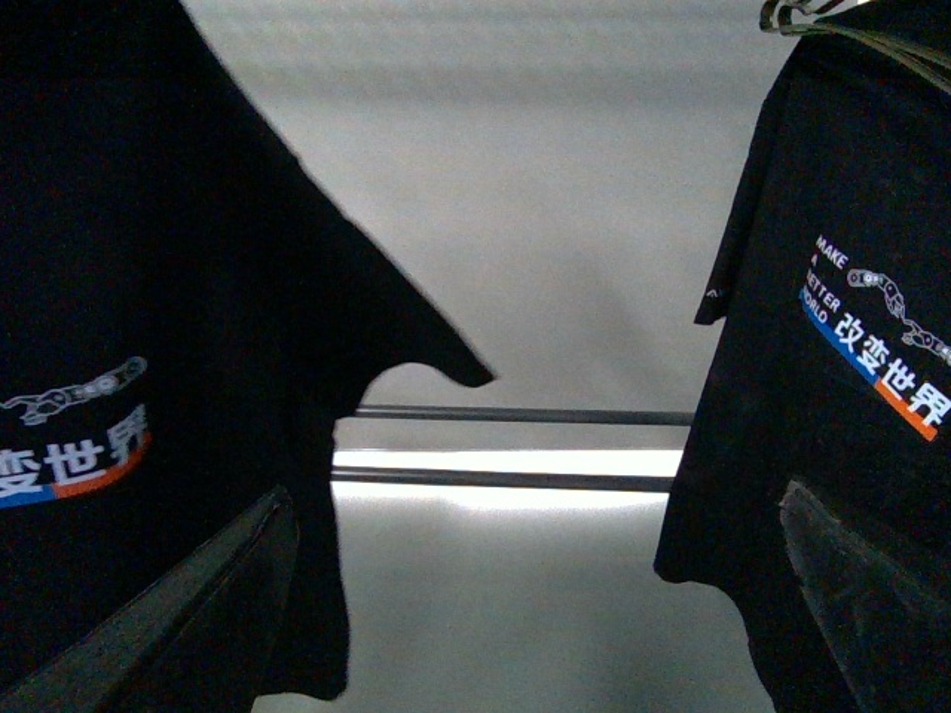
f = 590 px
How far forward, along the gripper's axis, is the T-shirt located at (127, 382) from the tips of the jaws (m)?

0.215 meters.

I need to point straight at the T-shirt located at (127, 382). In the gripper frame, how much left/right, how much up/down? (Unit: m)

Left: 0.212 meters / down: 0.112 meters.

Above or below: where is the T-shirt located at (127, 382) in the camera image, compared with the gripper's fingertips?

Above.

